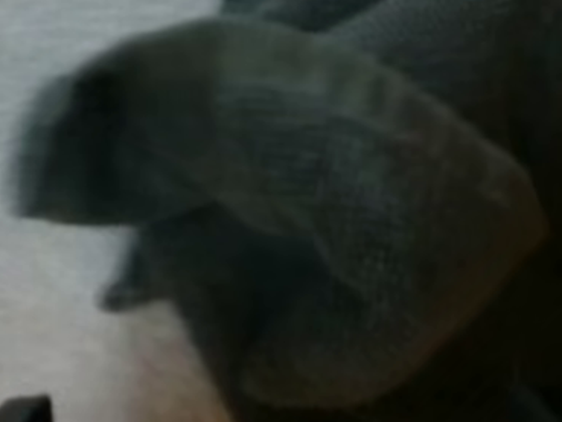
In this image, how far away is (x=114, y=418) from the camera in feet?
0.884

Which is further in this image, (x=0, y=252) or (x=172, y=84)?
(x=0, y=252)

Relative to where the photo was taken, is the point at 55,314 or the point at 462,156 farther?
the point at 55,314

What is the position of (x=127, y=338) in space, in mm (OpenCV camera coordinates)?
(-47, 39, 279)

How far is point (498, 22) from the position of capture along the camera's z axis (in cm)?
23.9

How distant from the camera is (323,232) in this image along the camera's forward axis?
205 millimetres

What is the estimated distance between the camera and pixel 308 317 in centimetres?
23.0

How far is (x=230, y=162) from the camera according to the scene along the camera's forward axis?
0.685 feet

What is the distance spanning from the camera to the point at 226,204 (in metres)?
0.225

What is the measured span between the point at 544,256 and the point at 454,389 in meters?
0.044

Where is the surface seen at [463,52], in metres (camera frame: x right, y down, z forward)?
(0.045, -0.039, 0.235)

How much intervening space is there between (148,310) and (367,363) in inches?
3.57

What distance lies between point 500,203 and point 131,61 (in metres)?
0.091

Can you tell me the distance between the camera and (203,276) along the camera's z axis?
0.256 meters

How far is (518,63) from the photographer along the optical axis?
9.44 inches

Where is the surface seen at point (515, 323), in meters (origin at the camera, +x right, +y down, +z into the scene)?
(0.063, 0.030, 0.253)

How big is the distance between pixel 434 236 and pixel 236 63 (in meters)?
0.056

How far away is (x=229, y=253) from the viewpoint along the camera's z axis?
0.252 meters

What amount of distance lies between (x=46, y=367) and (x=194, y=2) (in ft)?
0.452

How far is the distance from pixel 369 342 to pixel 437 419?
5.0 centimetres

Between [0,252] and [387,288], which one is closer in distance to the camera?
[387,288]
